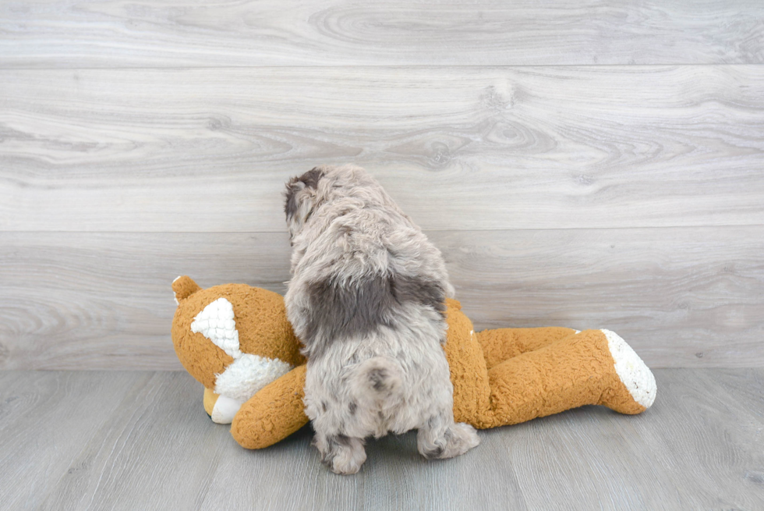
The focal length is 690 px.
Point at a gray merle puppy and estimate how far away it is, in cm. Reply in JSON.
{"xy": [369, 318], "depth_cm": 64.6}
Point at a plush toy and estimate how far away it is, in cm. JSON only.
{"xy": [480, 366], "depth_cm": 74.1}
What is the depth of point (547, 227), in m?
0.850
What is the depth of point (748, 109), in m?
0.827
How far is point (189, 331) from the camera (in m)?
0.722
